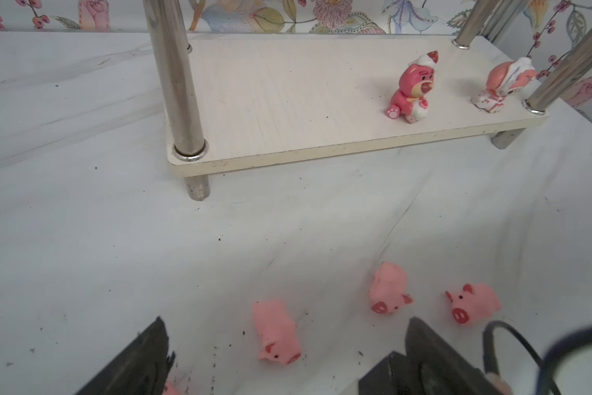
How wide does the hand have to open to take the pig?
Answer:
1.2 inches
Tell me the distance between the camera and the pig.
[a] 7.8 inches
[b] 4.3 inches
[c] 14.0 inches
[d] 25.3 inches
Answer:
a
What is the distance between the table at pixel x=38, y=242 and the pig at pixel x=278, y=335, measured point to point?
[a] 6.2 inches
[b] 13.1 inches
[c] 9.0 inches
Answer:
c
